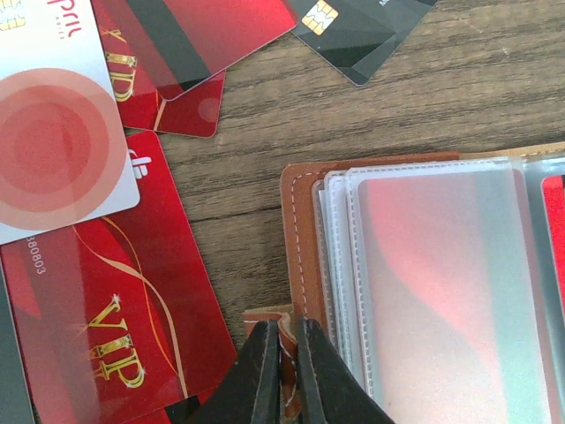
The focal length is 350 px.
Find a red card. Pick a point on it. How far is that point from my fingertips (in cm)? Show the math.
Where the fingertips would meet: pixel (288, 341), depth ≈ 9.5 cm
Red card: pixel (122, 331), depth ≈ 11.0 cm
Ahead = object depth - fingertip depth = 11.0 - 9.5 = 1.5 cm
Right of the fingertips ≈ -5.3 cm
Down from the fingertips ≈ 0.3 cm
Distance = sqrt(ahead^2 + right^2 + down^2) = sqrt(1.5^2 + (-5.3)^2 + 0.3^2) = 5.5 cm
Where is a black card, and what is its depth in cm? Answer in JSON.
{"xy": [356, 34], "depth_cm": 11.9}
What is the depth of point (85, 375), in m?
0.109
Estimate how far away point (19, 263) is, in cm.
11.1
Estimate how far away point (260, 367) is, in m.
0.066
